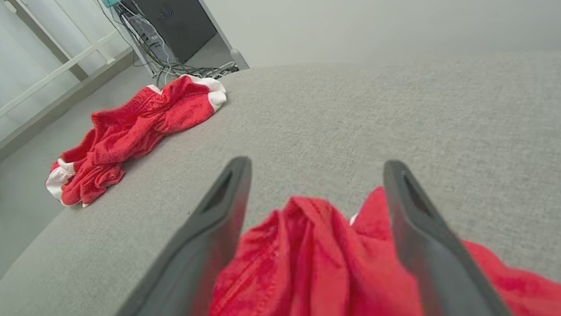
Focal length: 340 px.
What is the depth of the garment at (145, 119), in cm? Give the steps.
Real size ≈ 25.3 cm
Edge pixels: (48, 189), (203, 78)
Size in pixels = √((203 − 48)² + (189 − 78)²) = 191 px
Depth = focal length × real size ÷ size in pixels = 340 × 25.3 ÷ 191 = 45.0 cm
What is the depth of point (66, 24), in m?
2.719
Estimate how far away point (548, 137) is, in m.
0.205
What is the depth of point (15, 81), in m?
2.629
